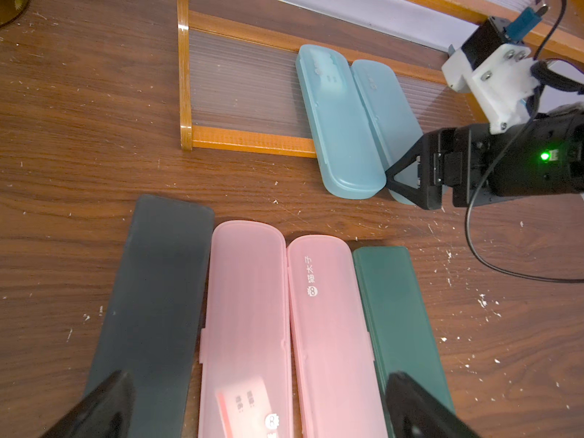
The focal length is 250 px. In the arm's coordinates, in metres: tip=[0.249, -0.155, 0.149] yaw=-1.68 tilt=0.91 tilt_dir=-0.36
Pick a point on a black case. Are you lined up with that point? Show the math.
Black case: at (159, 296)
Spot straight below the gripper: (223, 360)
Error right in the picture ≈ -0.054 m
Error up in the picture ≈ 0.044 m
Picture right, in the arm's axes = (cos(yaw), sin(yaw)) = (cos(-1.68), sin(-1.68)) = (-0.109, -0.994)
Picture up, in the arm's axes = (-sin(yaw), cos(yaw)) = (0.994, -0.109)
Move = error right × picture right + error up × picture up = -0.054 × (-0.109, -0.994) + 0.044 × (0.994, -0.109) = (0.050, 0.049) m
New position = tip + move = (0.249, -0.155) + (0.050, 0.049) = (0.299, -0.106) m
Length of the move = √(0.050² + 0.049²) = 0.070 m
Lined up (within 0.02 m)? 0.070 ≥ 0.02, so no
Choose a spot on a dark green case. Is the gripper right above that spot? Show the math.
Dark green case: at (395, 303)
Spot straight below the gripper: (223, 360)
Error right in the picture ≈ 0.174 m
Error up in the picture ≈ 0.049 m
Picture right, in the arm's axes = (cos(yaw), sin(yaw)) = (cos(-1.68), sin(-1.68)) = (-0.109, -0.994)
Picture up, in the arm's axes = (-sin(yaw), cos(yaw)) = (0.994, -0.109)
Move = error right × picture right + error up × picture up = 0.174 × (-0.109, -0.994) + 0.049 × (0.994, -0.109) = (0.030, -0.178) m
New position = tip + move = (0.249, -0.155) + (0.030, -0.178) = (0.279, -0.333) m
Length of the move = √(0.030² + (-0.178)²) = 0.181 m
Lined up (within 0.02 m)? 0.181 ≥ 0.02, so no
